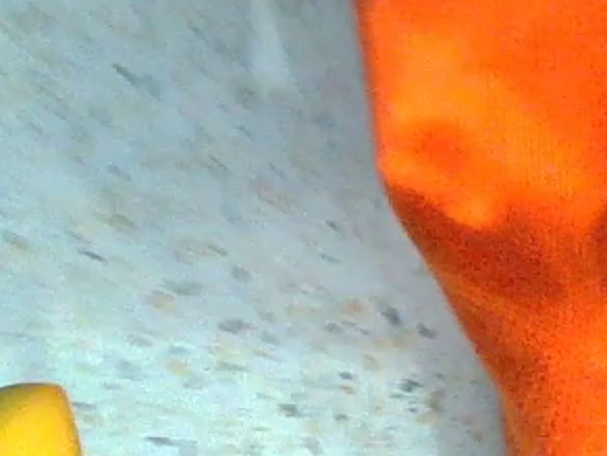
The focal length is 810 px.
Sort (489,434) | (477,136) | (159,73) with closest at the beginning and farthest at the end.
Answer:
1. (477,136)
2. (489,434)
3. (159,73)

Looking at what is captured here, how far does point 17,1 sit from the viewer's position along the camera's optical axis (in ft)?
0.624

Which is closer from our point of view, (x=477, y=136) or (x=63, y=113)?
(x=477, y=136)

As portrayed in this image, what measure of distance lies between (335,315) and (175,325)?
34 millimetres

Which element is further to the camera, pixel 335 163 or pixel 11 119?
pixel 11 119

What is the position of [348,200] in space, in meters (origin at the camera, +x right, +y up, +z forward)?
(0.009, 0.006, 0.167)

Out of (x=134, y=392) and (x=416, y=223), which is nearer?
(x=416, y=223)

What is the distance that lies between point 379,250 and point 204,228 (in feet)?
0.123

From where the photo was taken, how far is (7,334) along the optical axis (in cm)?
18.9

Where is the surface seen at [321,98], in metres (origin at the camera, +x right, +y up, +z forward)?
(0.004, 0.027, 0.168)

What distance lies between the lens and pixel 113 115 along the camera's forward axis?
183mm

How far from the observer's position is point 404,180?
124mm

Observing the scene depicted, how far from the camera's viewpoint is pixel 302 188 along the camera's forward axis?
0.556ft

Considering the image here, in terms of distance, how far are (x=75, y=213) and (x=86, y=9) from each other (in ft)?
0.148

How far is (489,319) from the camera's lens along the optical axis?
0.123 m

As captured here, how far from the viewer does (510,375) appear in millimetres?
123

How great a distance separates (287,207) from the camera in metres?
0.170

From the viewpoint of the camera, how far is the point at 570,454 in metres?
0.120

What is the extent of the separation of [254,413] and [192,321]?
0.074 ft

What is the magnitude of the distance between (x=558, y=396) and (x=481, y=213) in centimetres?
3.0

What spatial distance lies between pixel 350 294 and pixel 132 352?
4.8cm

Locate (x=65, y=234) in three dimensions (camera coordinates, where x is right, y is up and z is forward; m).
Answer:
(-0.050, -0.001, 0.186)

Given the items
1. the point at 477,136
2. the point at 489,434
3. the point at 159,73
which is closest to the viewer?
the point at 477,136
